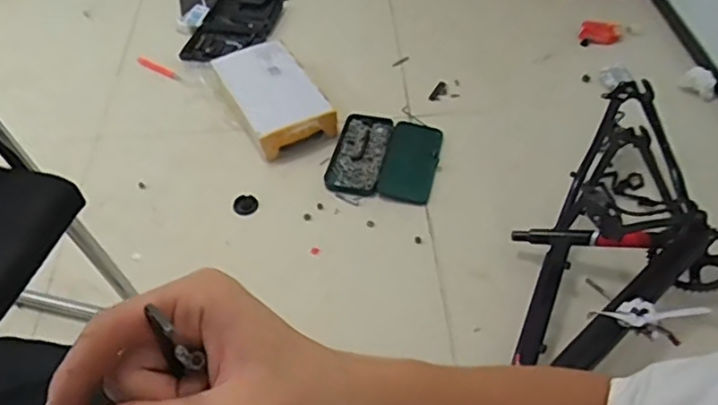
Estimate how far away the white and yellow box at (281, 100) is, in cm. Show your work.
Endpoints: (210, 62), (336, 132)
True span ≈ 37.1 cm
Span in the image = sqrt((336 - 210)^2 + (132 - 62)^2) = 144 px
Focal length ≈ 630 px
Distance = focal length * true span / span in the image = 630 * 37.1 / 144 = 162.3 cm
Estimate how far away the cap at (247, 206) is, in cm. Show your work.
Endpoints: (232, 205), (259, 205)
True span ≈ 6.0 cm
Span in the image = 259 - 232 = 27 px
Distance = focal length * true span / span in the image = 630 * 6.0 / 27 = 140.0 cm
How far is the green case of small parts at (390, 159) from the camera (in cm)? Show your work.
Endpoints: (333, 151), (437, 168)
True span ≈ 25.4 cm
Span in the image = sqrt((437 - 333)^2 + (168 - 151)^2) = 105 px
Distance = focal length * true span / span in the image = 630 * 25.4 / 105 = 152.4 cm
